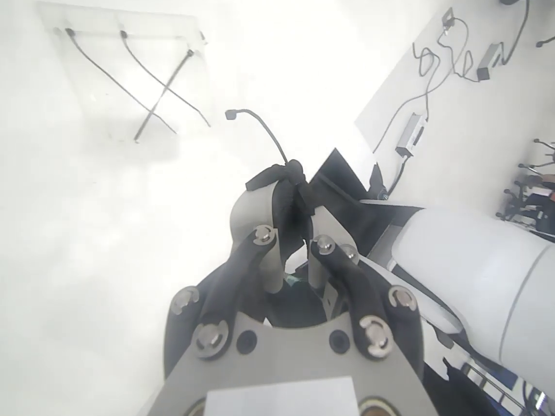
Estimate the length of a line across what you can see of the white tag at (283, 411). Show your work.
Physical size ≈ 3.4 cm
Endpoints: (204, 411), (358, 411)
Size in pixels = 358 - 204 = 154 px
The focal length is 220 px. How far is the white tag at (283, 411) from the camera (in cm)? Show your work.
Distance from the camera = focal length × physical size / size in pixels = 220 × 3.4 / 154 = 4.9 cm
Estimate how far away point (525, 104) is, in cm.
251.6
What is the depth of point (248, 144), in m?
0.27
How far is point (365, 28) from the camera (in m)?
0.31
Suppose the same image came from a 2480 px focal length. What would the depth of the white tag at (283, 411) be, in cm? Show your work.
Distance from the camera = focal length × physical size / size in pixels = 2480 × 3.4 / 154 = 54.8 cm
